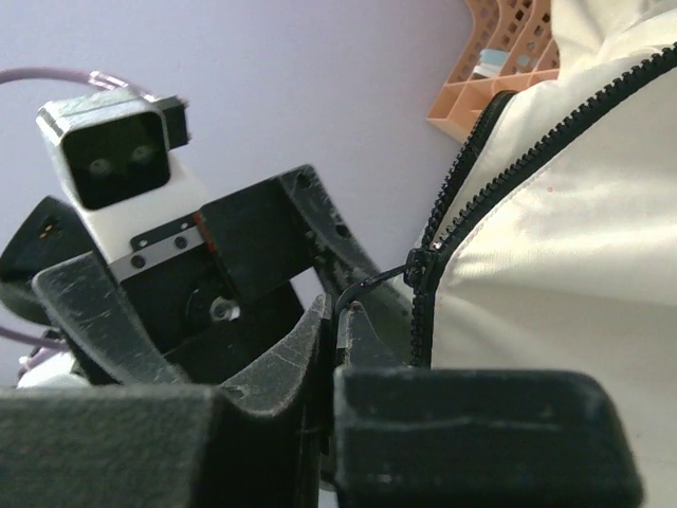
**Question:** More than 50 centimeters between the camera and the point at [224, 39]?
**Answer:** Yes

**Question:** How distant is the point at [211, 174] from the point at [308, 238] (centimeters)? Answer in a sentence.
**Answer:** The direct distance between the point at [308, 238] and the point at [211, 174] works out to 53.2 centimeters.

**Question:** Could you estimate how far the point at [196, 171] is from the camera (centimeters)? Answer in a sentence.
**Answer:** The distance from the camera to the point at [196, 171] is 70.2 centimeters.

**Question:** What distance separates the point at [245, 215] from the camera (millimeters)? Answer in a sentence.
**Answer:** The range from the camera to the point at [245, 215] is 219 millimeters.

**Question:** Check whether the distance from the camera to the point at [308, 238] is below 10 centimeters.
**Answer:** No

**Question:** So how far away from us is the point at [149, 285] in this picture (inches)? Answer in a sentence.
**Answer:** The camera sees the point at [149, 285] at a depth of 7.9 inches.

